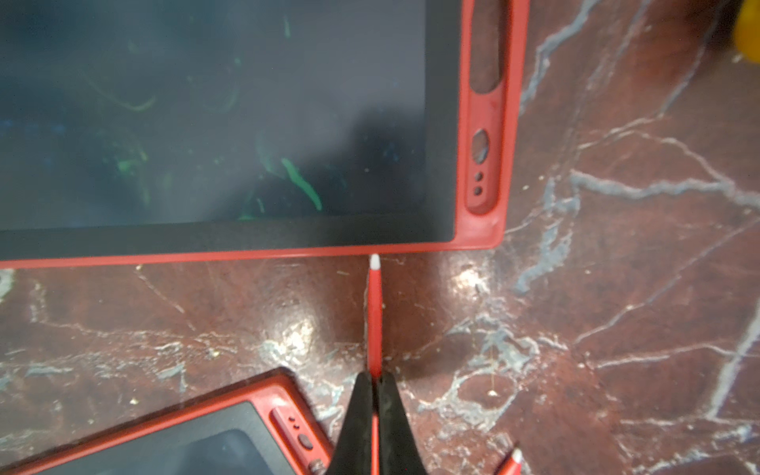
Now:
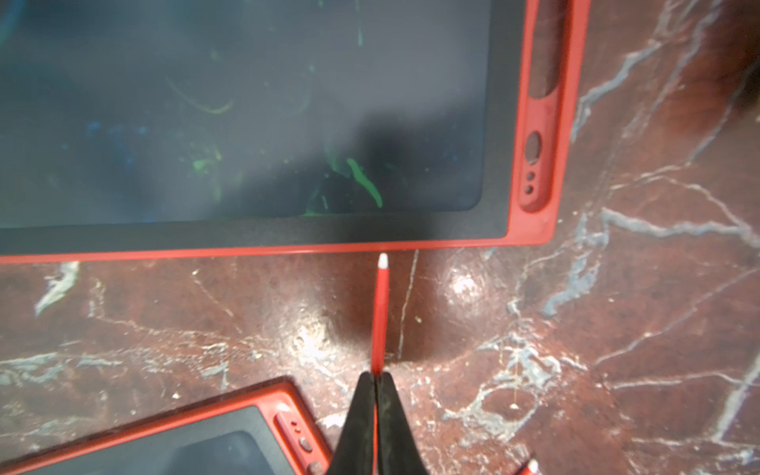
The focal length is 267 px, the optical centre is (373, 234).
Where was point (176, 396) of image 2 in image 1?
[133, 401]
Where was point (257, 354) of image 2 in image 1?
[214, 352]
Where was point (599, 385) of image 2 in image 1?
[581, 365]
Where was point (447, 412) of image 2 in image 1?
[421, 403]
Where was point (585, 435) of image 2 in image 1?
[571, 420]
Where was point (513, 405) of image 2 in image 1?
[491, 392]
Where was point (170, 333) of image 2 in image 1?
[119, 335]
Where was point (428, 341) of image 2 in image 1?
[394, 328]
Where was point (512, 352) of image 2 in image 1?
[485, 334]
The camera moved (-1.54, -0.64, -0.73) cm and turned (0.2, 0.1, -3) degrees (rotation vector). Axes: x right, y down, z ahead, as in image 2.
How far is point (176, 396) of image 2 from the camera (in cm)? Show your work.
Same point in image 1: (133, 401)
Lens distortion: small, but non-square pixels can throw off triangulation
Depth by eye ≈ 11.4 cm
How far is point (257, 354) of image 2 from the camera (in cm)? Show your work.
Same point in image 1: (214, 352)
Lens distortion: small
Without the rotation = (214, 352) rotated by (-0.2, -0.1, 3) degrees = (207, 345)
Shift in x = 207 - 257 = -50 px
Pixels from centre = 207 - 373 = -166 px
Depth = (focal length · move right - pixels from centre · move ahead) / shift = (267 · (-1.54) - (-166) · (-0.73)) / (-50) = (-411.18 - 121.18) / (-50) = -532.36 / (-50) = 10.6 cm
